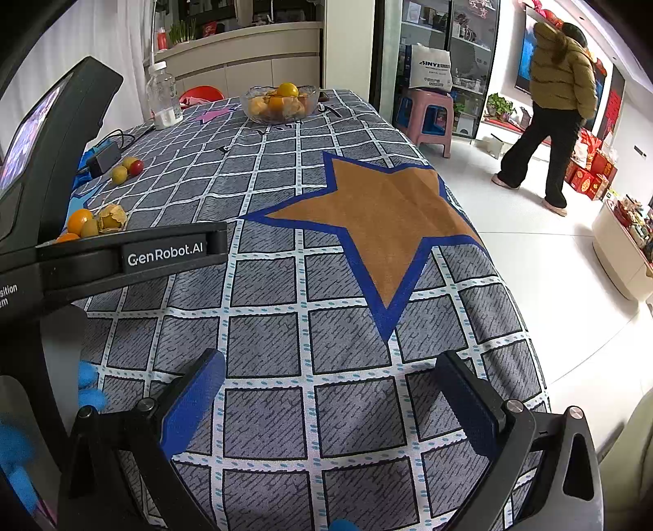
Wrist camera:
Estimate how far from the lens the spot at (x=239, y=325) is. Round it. approx. 12 cm
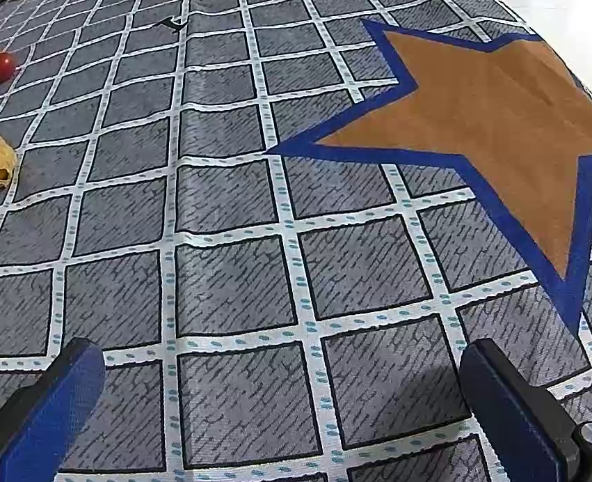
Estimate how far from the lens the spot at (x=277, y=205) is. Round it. approx. 15 cm
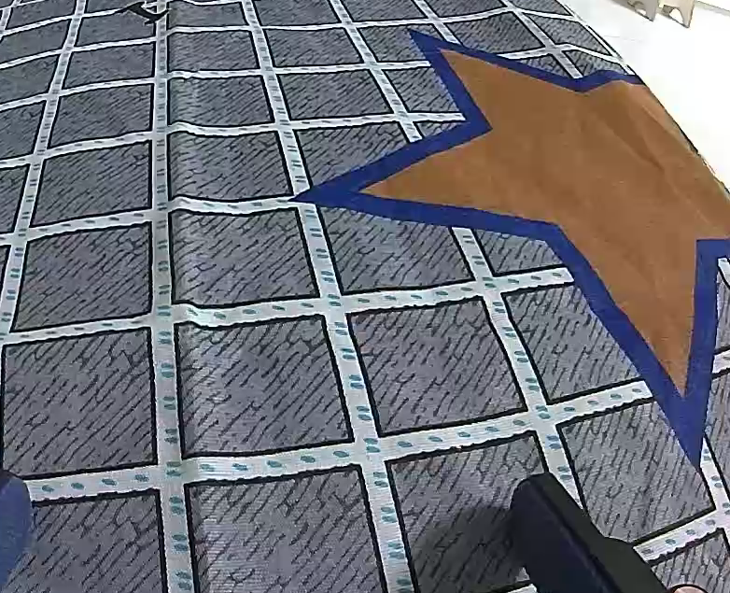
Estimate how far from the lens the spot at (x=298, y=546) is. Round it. approx. 11 cm
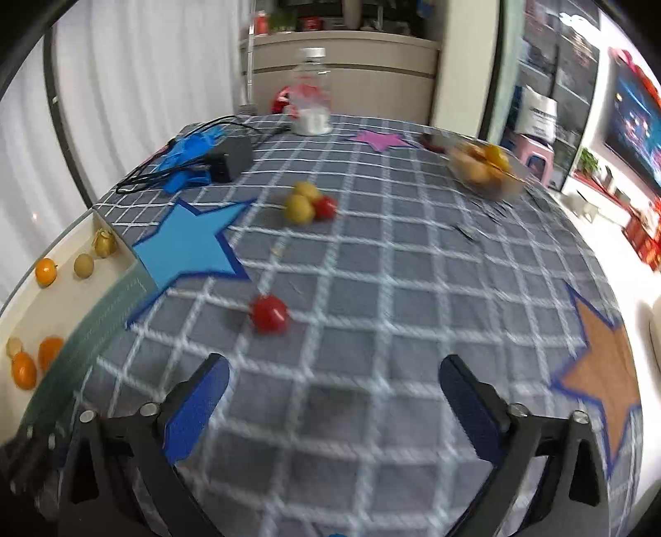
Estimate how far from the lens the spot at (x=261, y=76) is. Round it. approx. 107 cm
